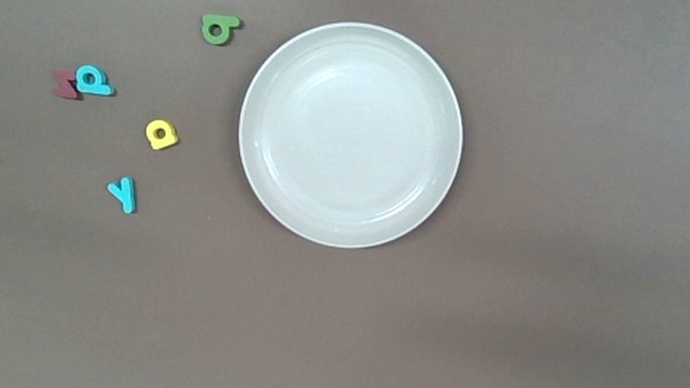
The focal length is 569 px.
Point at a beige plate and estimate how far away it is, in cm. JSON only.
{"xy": [353, 40], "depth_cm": 48.8}
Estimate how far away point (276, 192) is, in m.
0.53
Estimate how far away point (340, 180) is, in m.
0.54
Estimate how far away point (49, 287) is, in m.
0.59
